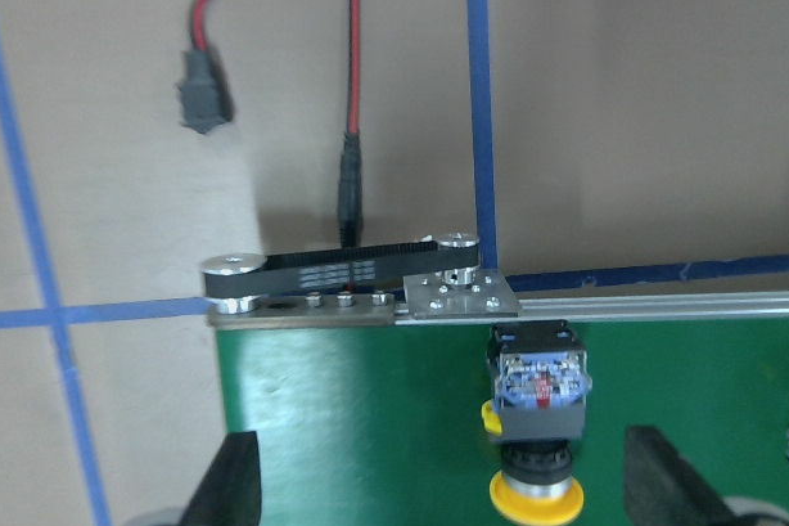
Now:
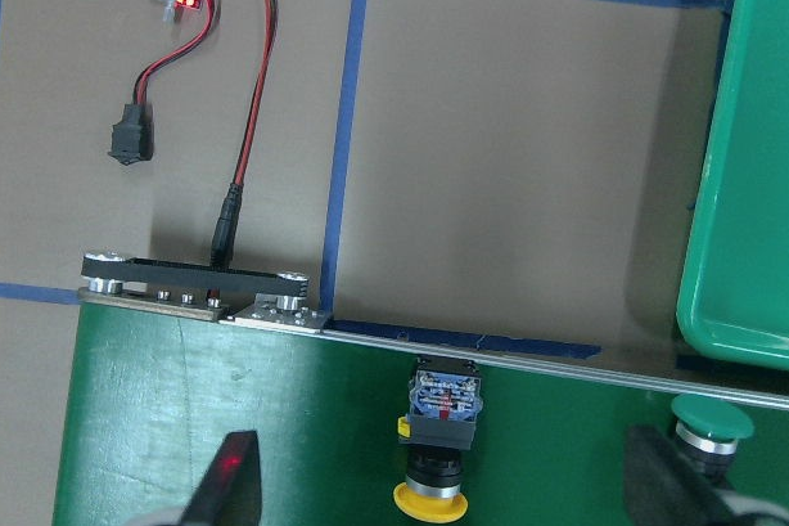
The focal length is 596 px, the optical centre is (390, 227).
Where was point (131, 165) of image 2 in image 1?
[210, 131]
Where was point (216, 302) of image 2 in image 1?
[382, 298]
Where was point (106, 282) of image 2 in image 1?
[239, 301]
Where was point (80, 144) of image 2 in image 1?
[139, 118]
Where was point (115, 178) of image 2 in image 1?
[194, 152]
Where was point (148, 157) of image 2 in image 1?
[229, 118]
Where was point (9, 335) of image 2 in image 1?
[118, 361]
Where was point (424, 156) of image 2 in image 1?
[590, 43]
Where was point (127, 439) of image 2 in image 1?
[312, 478]
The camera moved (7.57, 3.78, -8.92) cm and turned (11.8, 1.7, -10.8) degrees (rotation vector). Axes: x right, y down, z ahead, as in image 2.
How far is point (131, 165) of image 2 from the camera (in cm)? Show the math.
Same point in image 1: (210, 131)
Lens distortion: small
Corrected for the turn = (210, 131) rotated by (-11.8, -1.7, 10.8) degrees = (203, 220)
Parallax in x = 203 - 131 = 72 px
Pixels from centre = 203 - 390 = -187 px
Depth = (focal length × move right - pixels from centre × move ahead) / parallax = (596 × 7.57 - (-187) × (-8.92)) / 72 = (4511.72 - 1668.04) / 72 = 2843.68 / 72 = 39.5 cm
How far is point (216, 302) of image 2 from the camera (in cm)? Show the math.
Same point in image 1: (382, 298)
Lens distortion: small
Corrected for the turn = (382, 298) rotated by (-11.8, -1.7, 10.8) degrees = (338, 422)
Parallax in x = 338 - 216 = 122 px
Pixels from centre = 338 - 390 = -52 px
Depth = (focal length × move right - pixels from centre × move ahead) / parallax = (596 × 7.57 - (-52) × (-8.92)) / 122 = (4511.72 - 463.84) / 122 = 4047.88 / 122 = 33.2 cm
